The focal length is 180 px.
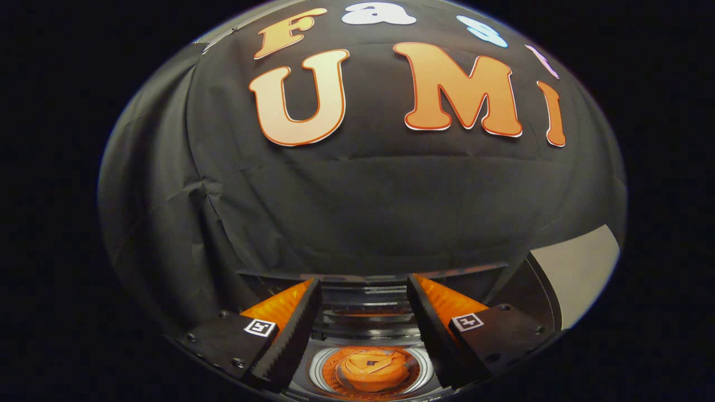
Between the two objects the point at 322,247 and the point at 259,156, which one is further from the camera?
the point at 322,247

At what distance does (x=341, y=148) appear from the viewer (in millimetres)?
432

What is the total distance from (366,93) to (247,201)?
545 mm

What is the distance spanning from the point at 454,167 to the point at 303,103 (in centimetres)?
43.1

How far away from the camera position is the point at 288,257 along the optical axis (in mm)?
678

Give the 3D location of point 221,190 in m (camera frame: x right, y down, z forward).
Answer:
(-0.476, -0.071, 0.482)

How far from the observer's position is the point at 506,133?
33.2 cm

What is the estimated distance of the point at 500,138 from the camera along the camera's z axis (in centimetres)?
34.7

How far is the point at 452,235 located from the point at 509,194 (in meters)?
0.240

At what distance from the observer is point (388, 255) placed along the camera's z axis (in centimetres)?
57.9

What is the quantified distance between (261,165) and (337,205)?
285mm

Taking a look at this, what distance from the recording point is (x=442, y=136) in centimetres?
37.8

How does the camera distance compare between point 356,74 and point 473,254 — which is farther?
point 473,254

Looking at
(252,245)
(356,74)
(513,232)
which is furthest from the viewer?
(252,245)

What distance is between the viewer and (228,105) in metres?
0.393

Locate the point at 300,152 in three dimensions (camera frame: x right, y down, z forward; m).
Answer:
(-0.169, -0.173, 0.456)

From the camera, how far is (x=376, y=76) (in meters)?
0.319

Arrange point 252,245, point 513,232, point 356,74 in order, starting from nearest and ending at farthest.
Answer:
point 356,74, point 513,232, point 252,245

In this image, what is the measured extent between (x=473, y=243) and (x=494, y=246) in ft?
0.327

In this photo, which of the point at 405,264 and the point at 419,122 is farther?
the point at 405,264

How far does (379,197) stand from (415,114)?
26.1cm

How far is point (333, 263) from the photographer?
640 millimetres

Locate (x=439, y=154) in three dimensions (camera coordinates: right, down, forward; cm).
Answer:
(18.8, -15.0, 40.3)
